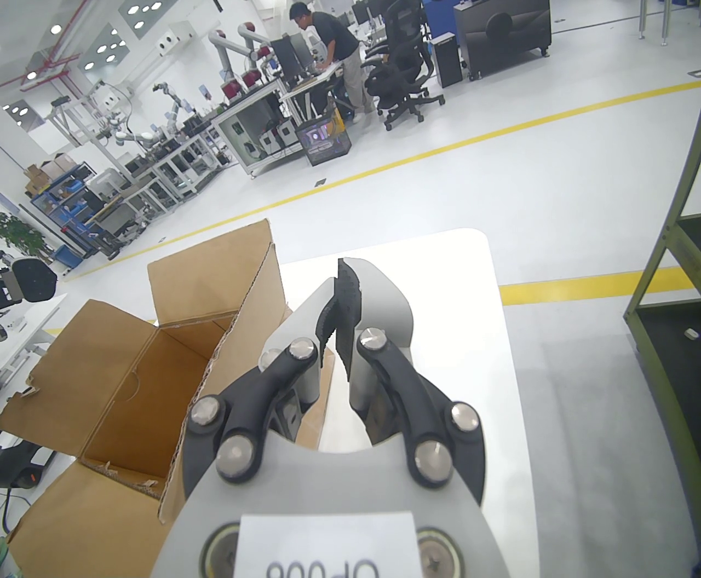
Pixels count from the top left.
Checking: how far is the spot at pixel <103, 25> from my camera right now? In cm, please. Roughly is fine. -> Close to 411 cm.
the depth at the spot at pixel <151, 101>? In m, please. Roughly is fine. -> About 4.69 m.
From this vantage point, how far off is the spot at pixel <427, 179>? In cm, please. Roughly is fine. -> About 183 cm from the camera.
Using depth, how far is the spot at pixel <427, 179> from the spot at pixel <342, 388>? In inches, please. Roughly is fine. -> About 69 in.
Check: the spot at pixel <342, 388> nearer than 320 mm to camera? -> Nope.
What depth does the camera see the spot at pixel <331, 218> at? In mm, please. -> Roughly 2024 mm from the viewpoint.
